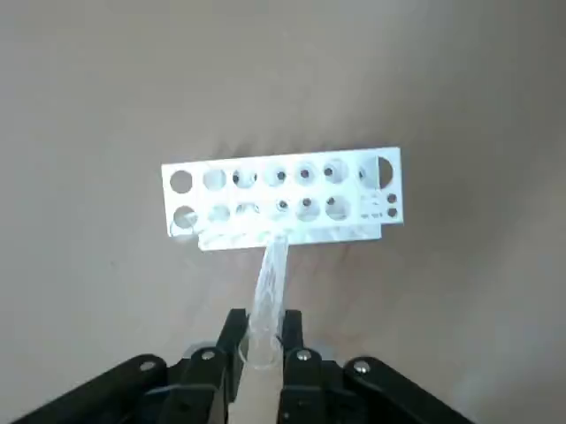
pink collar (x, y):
pink collar not visible
white rack pixel:
(283, 194)
